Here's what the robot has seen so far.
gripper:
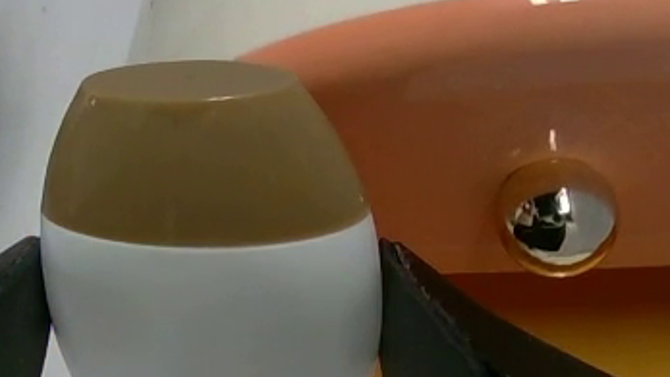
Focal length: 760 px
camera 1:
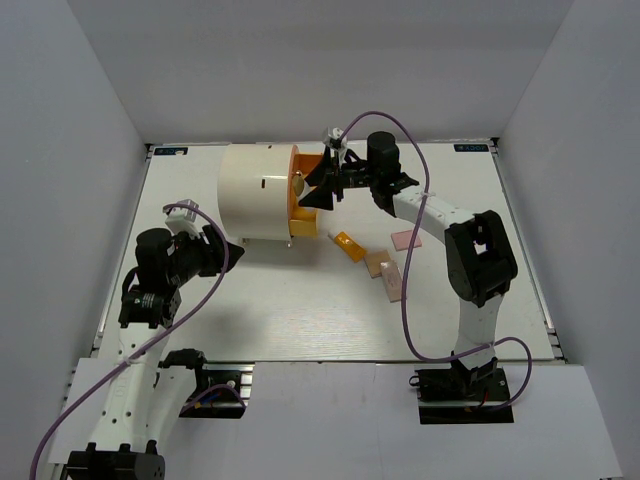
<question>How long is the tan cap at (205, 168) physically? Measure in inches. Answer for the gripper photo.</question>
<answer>1.9 inches</answer>
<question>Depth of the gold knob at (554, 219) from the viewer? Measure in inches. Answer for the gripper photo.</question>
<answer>5.6 inches</answer>
